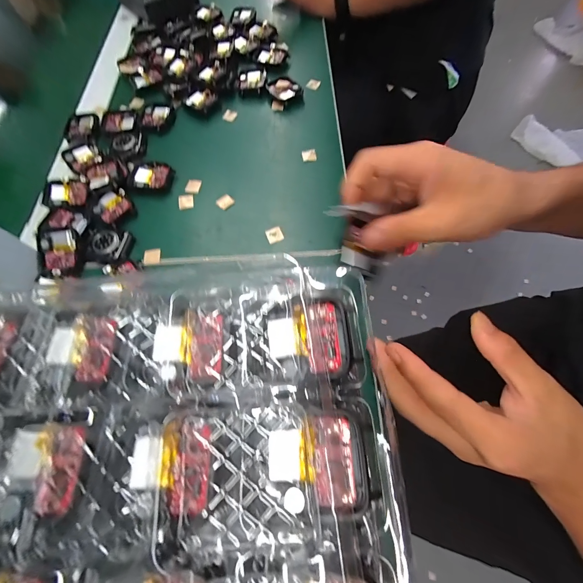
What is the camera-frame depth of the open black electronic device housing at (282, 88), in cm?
35.4
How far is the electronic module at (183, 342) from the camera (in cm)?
13.4
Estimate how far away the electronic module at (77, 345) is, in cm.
13.6
